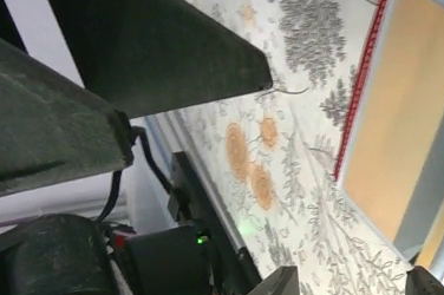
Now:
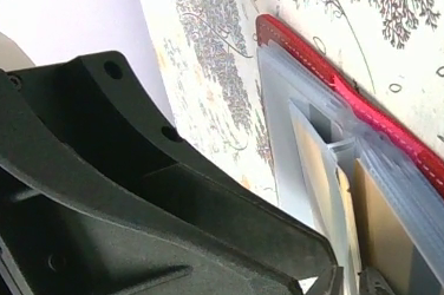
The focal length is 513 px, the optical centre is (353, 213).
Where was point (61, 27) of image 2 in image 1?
out of view
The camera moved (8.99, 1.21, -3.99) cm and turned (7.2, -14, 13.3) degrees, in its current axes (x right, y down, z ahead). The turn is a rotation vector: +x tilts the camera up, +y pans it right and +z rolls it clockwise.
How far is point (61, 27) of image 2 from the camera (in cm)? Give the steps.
Same point in image 1: out of view, so can't triangulate
Estimated depth ≈ 52.1 cm
